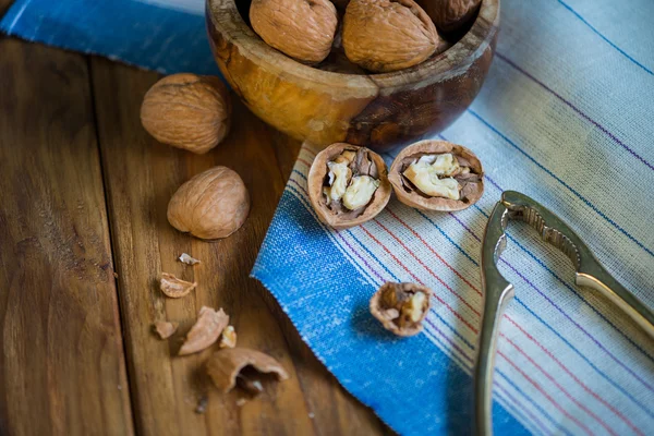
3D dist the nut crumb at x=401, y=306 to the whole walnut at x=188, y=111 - 5.3 in
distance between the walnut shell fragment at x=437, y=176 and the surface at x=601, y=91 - 3.4 in
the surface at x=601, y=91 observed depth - 19.9 in
